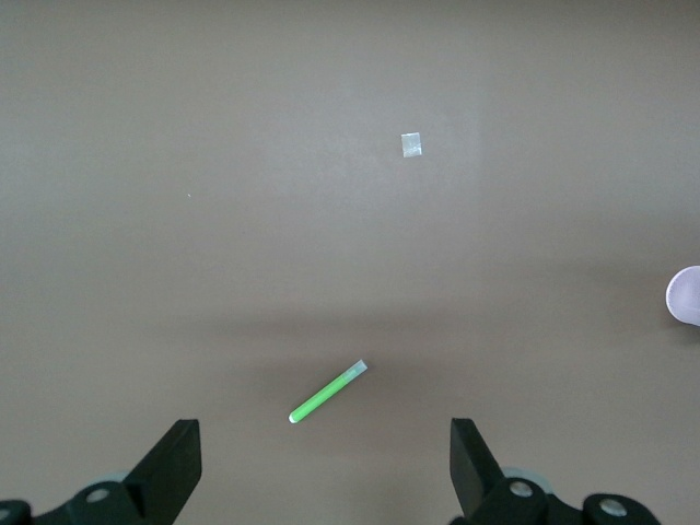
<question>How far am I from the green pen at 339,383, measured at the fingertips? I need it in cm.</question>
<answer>43.4 cm</answer>
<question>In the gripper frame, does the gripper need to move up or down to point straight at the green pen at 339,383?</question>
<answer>down</answer>
